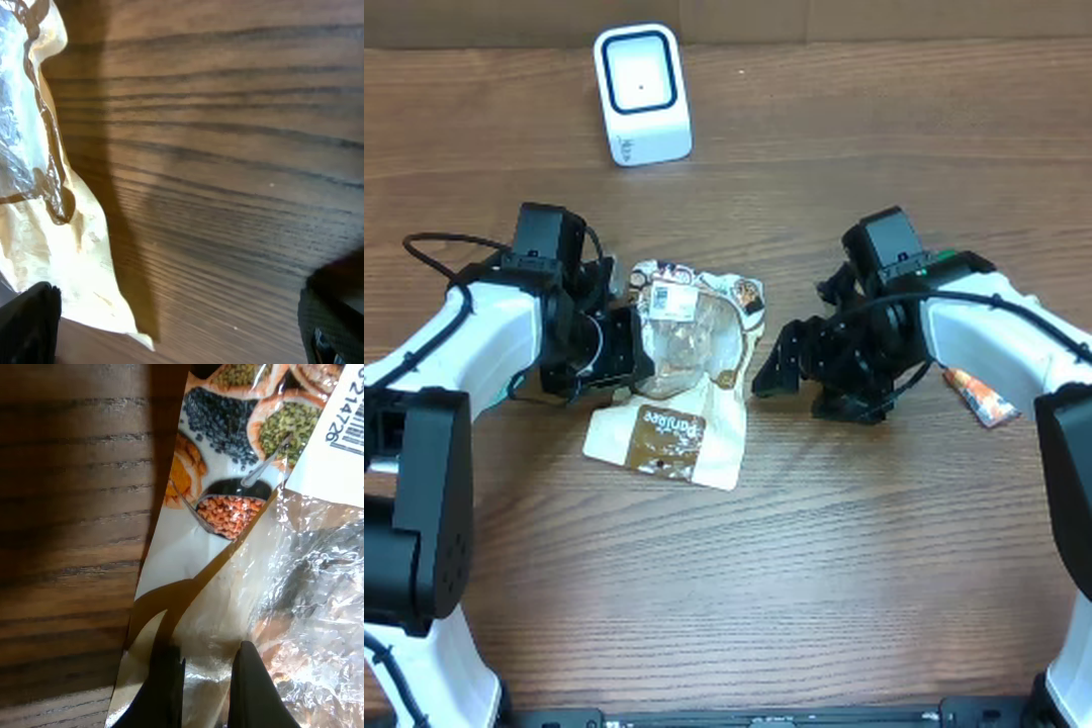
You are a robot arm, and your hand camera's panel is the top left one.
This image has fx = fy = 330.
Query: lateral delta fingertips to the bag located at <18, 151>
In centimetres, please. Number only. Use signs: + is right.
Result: -6.4
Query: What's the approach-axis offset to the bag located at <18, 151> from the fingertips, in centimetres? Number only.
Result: 4.4
